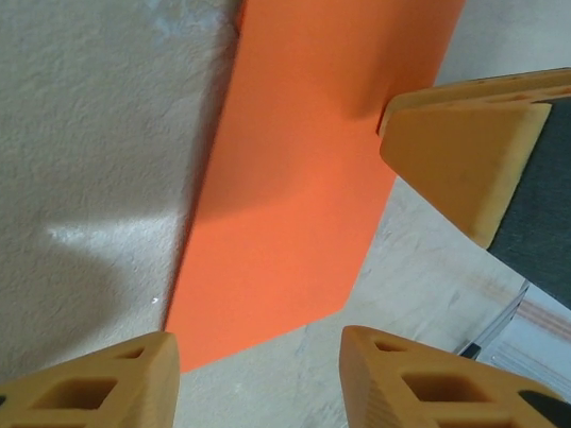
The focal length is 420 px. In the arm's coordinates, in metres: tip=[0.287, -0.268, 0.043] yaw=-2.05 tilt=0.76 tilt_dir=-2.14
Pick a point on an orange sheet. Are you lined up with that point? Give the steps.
Orange sheet: at (349, 24)
Going straight down, the gripper lands at: (187, 287)
Gap right in the picture ~ 0.055 m
Gap up in the picture ~ 0.061 m
Picture right, in the arm's axes = (cos(yaw), sin(yaw)) = (cos(-2.05), sin(-2.05)) = (-0.461, -0.887)
Picture up, in the arm's axes = (-sin(yaw), cos(yaw)) = (0.887, -0.461)
Move = gap right * picture right + gap up * picture up = 0.055 * (-0.461, -0.887) + 0.061 * (0.887, -0.461) = (0.029, -0.077) m
Goal = tip + move = (0.287, -0.268) + (0.029, -0.077) = (0.316, -0.345) m
Distance to move = sqrt(0.029**2 + (-0.077)**2) = 0.082 m
Lined up (within 0.02 m)? 0.082 >= 0.02, so no
